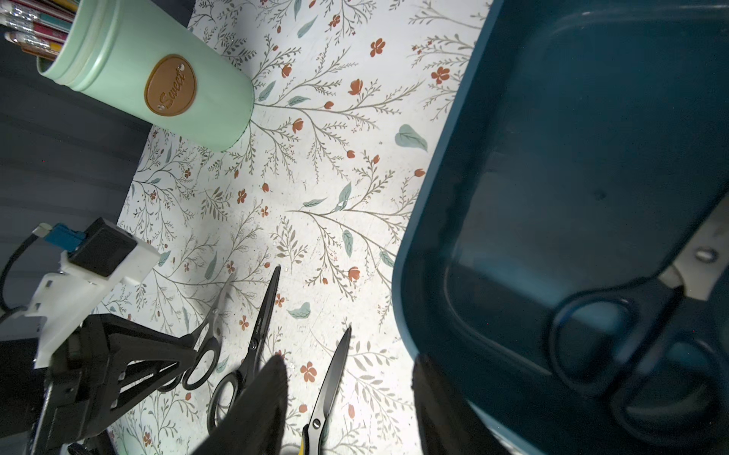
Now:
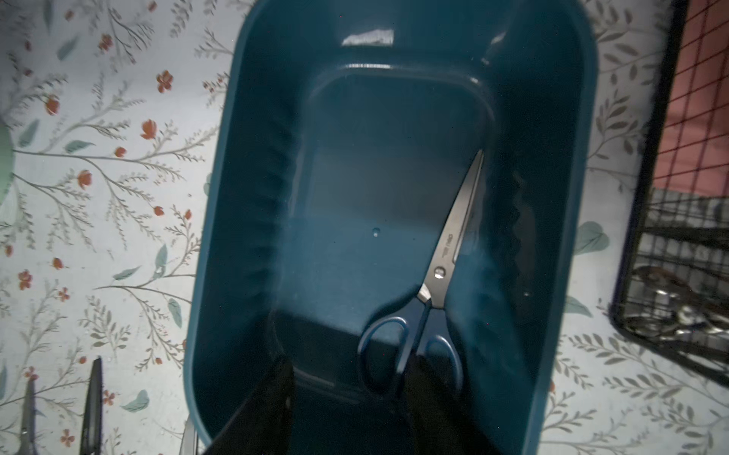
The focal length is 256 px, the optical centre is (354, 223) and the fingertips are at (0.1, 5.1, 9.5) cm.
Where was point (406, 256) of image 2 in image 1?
[644, 228]
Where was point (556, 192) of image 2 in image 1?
out of view
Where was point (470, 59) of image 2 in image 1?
out of view
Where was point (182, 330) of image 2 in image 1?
[350, 259]
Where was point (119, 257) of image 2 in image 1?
[311, 188]
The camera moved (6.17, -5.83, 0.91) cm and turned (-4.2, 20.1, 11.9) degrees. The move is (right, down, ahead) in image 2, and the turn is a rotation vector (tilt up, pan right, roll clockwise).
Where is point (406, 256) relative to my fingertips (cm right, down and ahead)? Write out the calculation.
Same point in image 1: (644, 228)
Lens distortion: small
With the camera's turn undone = (644, 228) rotated by (4.2, -20.1, -11.9) degrees = (489, 173)
Shift in x = 489 - 406 = 83 px
Pixels from centre = 489 - 354 = 135 px
Depth = (focal length * move right - pixels from centre * move ahead) / shift = (256 * 6.17 - 135 * 0.91) / 83 = (1579.52 - 122.85) / 83 = 1456.67 / 83 = 17.6 cm
Right of the camera ≈ 3.6 cm
Down from the camera ≈ 2.1 cm
Offset = (right, down, depth) - fingertips = (3.6, 2.1, 17.6) - (0.1, 5.1, 9.5) = (3.5, -3.0, 8.1) cm
Between the fingers? no
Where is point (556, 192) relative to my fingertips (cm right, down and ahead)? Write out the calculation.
Same point in image 1: out of view, so can't triangulate
Estimated depth ≈ 11.4 cm
Right of the camera = (x - centre x) * depth / focal length = (556 - 354) * 11.4 / 256 = 9.0 cm
Down from the camera = (y - centre y) * depth / focal length = (192 - 223) * 11.4 / 256 = -1.4 cm
Offset = (right, down, depth) - fingertips = (9.0, -1.4, 11.4) - (0.1, 5.1, 9.5) = (8.9, -6.5, 1.9) cm
Between the fingers? no
